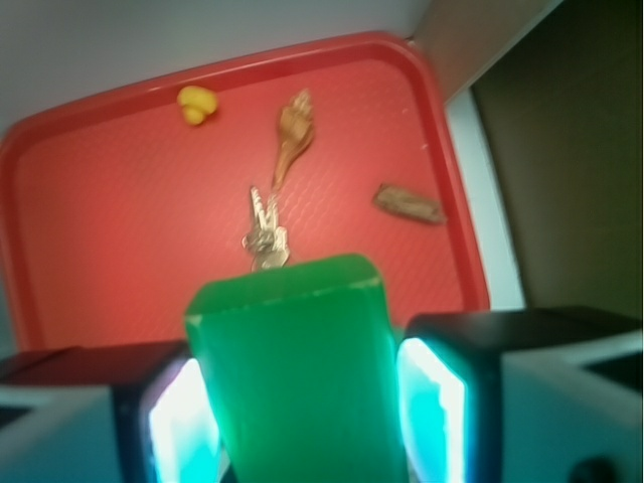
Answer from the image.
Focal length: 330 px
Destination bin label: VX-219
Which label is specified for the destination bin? The label specified for the destination bin is VX-219.
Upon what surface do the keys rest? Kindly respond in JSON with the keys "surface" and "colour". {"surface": "tray", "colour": "red"}
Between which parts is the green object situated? The green object is between the two jaws of the gripper.
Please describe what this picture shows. The picture shows a gripper holding a green block above a red tray on which lie a small yellow object, a brown shell, a bunch of keys and a short brown piece that resembles wood.
How much distance separates the camera from the keys near (266, 232)? Use millimeters. ~295 mm
Quick check: how far is the spot at pixel (358, 72) from the keys near (266, 232)? Use millimeters. ~173 mm
